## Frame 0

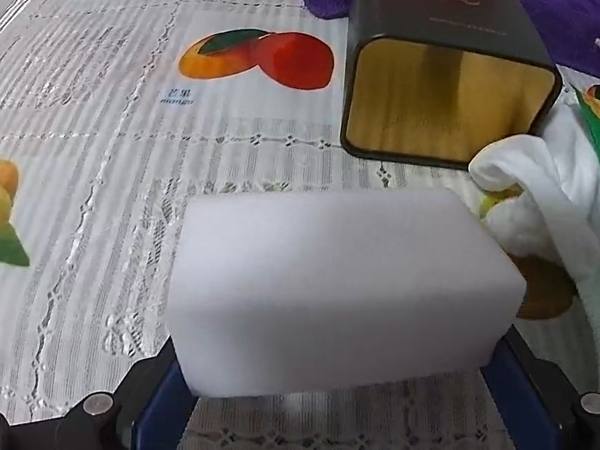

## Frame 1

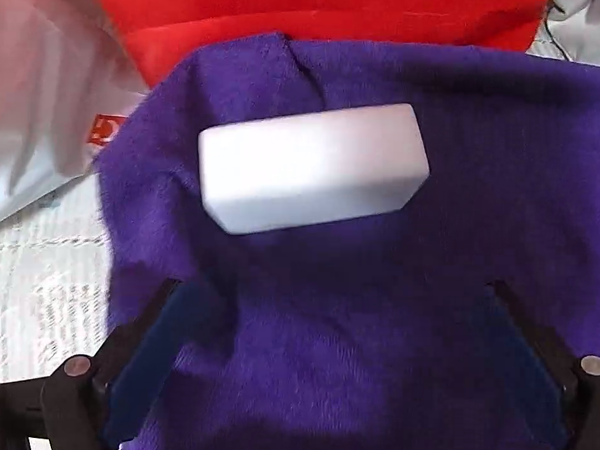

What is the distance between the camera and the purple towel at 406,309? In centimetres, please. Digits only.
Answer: 16.1
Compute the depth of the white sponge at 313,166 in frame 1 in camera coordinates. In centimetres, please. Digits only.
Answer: 13.2
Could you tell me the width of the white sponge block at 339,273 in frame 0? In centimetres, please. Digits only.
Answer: 5.0
